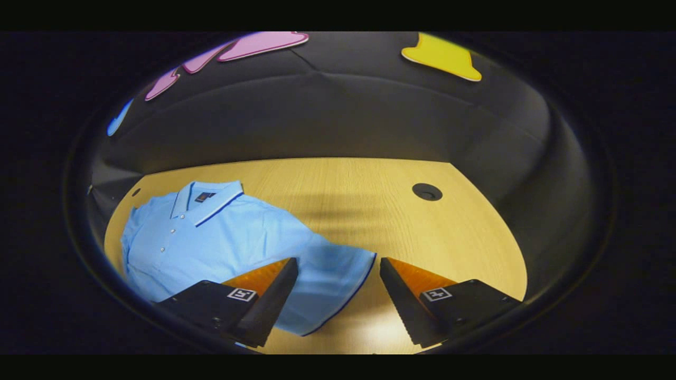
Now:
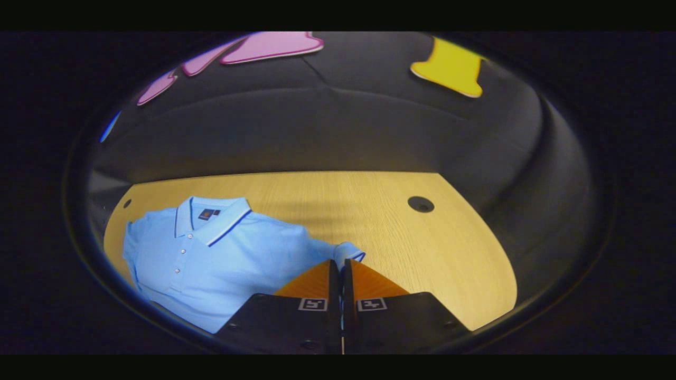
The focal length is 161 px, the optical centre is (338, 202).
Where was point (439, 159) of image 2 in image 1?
[448, 146]
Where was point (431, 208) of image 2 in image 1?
[438, 196]
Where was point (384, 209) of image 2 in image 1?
[384, 194]
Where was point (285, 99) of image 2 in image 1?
[280, 89]
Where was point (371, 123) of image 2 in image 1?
[369, 107]
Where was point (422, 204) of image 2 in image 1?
[428, 191]
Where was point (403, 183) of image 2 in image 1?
[409, 170]
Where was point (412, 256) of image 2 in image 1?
[412, 247]
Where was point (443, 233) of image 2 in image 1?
[451, 223]
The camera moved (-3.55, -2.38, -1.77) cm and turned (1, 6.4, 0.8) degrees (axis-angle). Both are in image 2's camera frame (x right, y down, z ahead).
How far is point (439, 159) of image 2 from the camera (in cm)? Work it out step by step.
Match in image 1: (448, 146)
Lens distortion: too large to triangulate
Depth ≈ 35.9 cm
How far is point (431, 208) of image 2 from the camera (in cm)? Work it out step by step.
Match in image 1: (438, 196)
Lens distortion: too large to triangulate
Depth ≈ 27.9 cm
